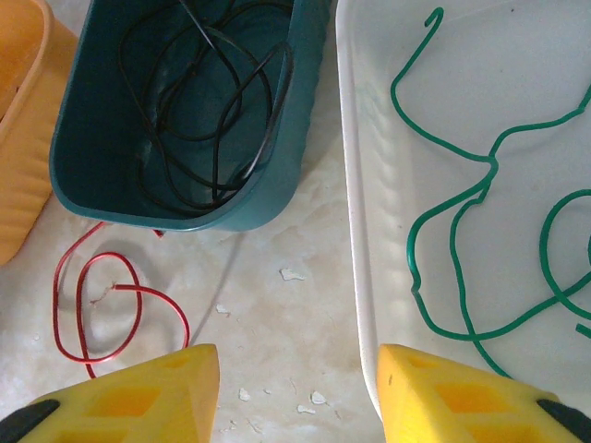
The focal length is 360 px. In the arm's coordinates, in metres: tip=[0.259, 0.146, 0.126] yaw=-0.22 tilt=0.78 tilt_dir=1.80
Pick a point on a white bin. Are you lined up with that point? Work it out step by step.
White bin: pixel (355, 204)
Going straight down, the gripper lands at: (350, 345)
Gap right in the picture: about 0.005 m
Gap up in the picture: about 0.055 m
Picture right, in the arm's axes = (cos(yaw), sin(yaw)) = (cos(-0.22), sin(-0.22)) = (0.976, -0.218)
Picture up, in the arm's axes = (-sin(yaw), cos(yaw)) = (0.218, 0.976)
Move = gap right * picture right + gap up * picture up = 0.005 * (0.976, -0.218) + 0.055 * (0.218, 0.976) = (0.017, 0.053) m
New position = tip + move = (0.259, 0.146) + (0.017, 0.053) = (0.276, 0.199) m
Distance to move = sqrt(0.017^2 + 0.053^2) = 0.056 m
Lined up (within 0.02 m)? 0.056 >= 0.02, so no
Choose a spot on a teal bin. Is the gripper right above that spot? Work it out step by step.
Teal bin: pixel (93, 138)
Going straight down, the gripper lands at: (350, 345)
Gap right in the picture: about -0.179 m
Gap up in the picture: about 0.129 m
Picture right, in the arm's axes = (cos(yaw), sin(yaw)) = (cos(-0.22), sin(-0.22)) = (0.976, -0.218)
Picture up, in the arm's axes = (-sin(yaw), cos(yaw)) = (0.218, 0.976)
Move = gap right * picture right + gap up * picture up = -0.179 * (0.976, -0.218) + 0.129 * (0.218, 0.976) = (-0.147, 0.165) m
New position = tip + move = (0.259, 0.146) + (-0.147, 0.165) = (0.112, 0.311) m
Distance to move = sqrt((-0.147)^2 + 0.165^2) = 0.221 m
Lined up (within 0.02 m)? 0.221 >= 0.02, so no
